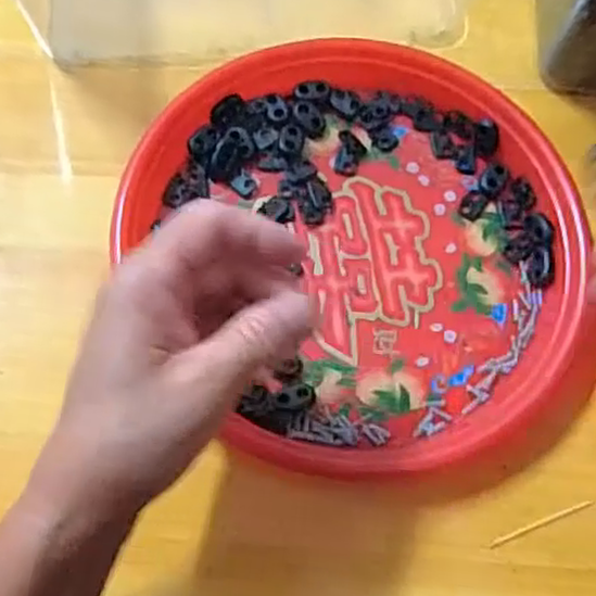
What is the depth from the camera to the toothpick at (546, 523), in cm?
35.5
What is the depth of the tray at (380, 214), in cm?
38.8
